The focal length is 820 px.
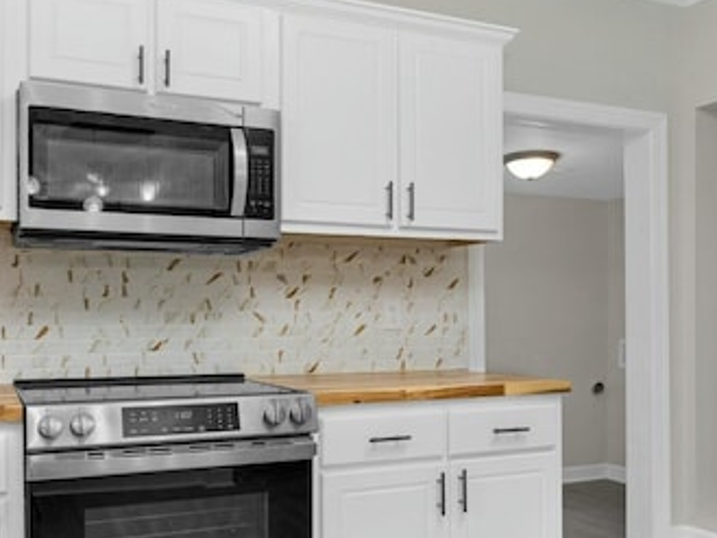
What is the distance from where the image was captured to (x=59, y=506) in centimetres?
199

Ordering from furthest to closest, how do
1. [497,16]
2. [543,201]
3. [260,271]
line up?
[543,201], [497,16], [260,271]

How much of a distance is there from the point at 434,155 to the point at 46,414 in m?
1.67

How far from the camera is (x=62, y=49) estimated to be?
2.43 metres

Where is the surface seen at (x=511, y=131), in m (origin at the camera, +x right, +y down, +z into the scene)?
(0.80, -0.72, 4.55)

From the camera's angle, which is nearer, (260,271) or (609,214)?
(260,271)

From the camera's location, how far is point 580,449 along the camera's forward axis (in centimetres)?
619

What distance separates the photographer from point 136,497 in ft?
6.85

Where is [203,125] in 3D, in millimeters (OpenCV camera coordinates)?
(-476, -436, 2523)

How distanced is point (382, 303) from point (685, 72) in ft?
6.70

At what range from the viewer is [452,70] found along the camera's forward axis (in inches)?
122

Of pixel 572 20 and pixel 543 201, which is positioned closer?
pixel 572 20

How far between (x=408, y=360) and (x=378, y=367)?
5.6 inches

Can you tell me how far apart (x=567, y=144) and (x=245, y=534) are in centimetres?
345

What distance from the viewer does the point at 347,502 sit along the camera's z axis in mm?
2442

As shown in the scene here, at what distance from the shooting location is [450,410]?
8.69ft

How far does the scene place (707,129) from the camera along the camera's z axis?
4.19 m

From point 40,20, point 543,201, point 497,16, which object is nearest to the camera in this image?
point 40,20

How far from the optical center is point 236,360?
2974 mm

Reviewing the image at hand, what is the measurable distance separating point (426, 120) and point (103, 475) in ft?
5.58

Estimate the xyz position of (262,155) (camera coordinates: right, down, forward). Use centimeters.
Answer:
(-30, -35, 259)

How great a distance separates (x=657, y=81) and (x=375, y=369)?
2104mm

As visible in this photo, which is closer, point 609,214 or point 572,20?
point 572,20
